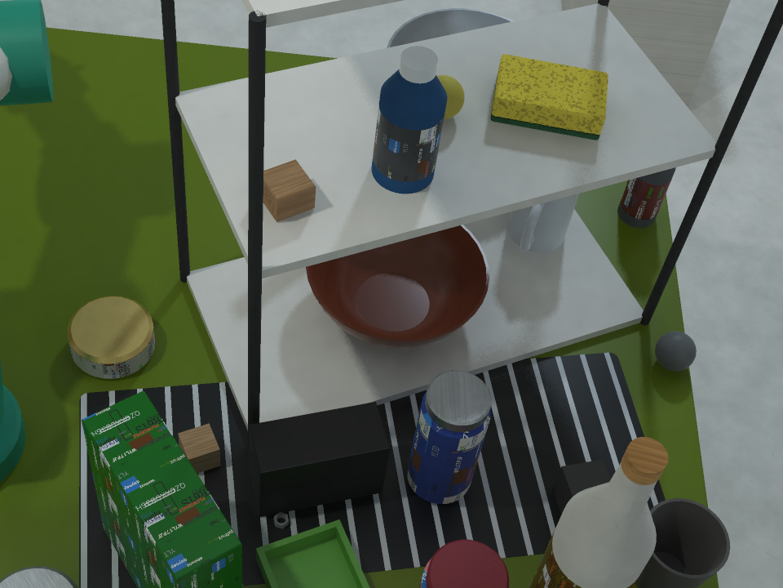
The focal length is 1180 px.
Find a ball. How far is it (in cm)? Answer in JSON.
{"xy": [675, 351], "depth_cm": 123.8}
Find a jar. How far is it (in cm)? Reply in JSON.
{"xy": [449, 436], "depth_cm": 104.1}
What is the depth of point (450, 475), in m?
1.093
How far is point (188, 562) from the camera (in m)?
0.877
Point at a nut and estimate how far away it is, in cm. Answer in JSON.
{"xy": [279, 516], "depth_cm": 111.4}
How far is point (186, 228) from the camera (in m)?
1.212
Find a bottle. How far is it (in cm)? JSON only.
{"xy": [409, 123], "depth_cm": 95.7}
